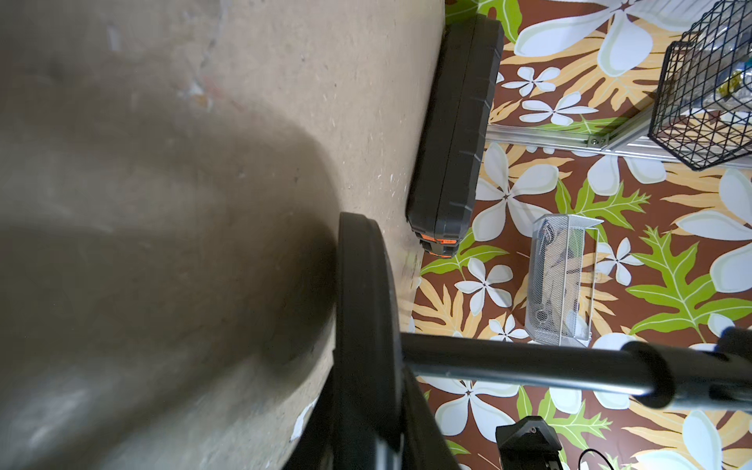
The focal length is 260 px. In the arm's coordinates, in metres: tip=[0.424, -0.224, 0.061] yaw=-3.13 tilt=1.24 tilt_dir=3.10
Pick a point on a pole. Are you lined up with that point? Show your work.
Pole: pixel (529, 362)
Spot straight below the gripper: (268, 343)
Error right in the picture ≈ 0.031 m
Error up in the picture ≈ -0.006 m
Picture right, in the arm's axes = (cos(yaw), sin(yaw)) = (cos(-3.13), sin(-3.13)) = (-1.000, -0.012)
Picture up, in the arm's axes = (-sin(yaw), cos(yaw)) = (0.012, -1.000)
Move = error right × picture right + error up × picture up = 0.031 × (-1.000, -0.012) + (-0.006) × (0.012, -1.000) = (-0.031, 0.006) m
Target = tip + move = (0.424, -0.224) + (-0.031, 0.006) = (0.393, -0.218) m
Distance to move = √((-0.031)² + 0.006²) = 0.032 m
Lined up (within 0.02 m)? 0.032 ≥ 0.02, so no
